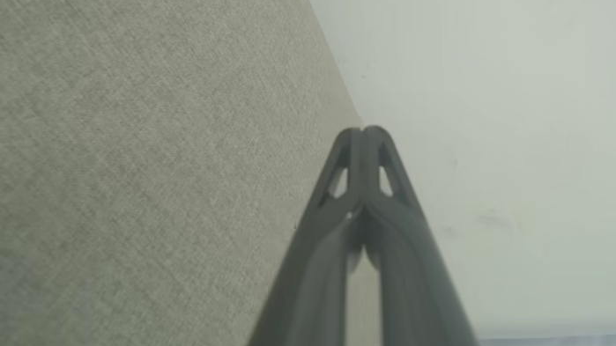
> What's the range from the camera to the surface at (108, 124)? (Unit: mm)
Approximately 185 mm
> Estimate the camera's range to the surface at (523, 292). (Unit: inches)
Approximately 41 in
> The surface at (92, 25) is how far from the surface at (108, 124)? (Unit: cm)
Approximately 4 cm
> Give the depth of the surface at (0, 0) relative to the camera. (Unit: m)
Approximately 0.15 m
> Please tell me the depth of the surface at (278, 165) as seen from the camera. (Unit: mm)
Approximately 294 mm
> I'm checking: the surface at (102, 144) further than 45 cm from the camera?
No
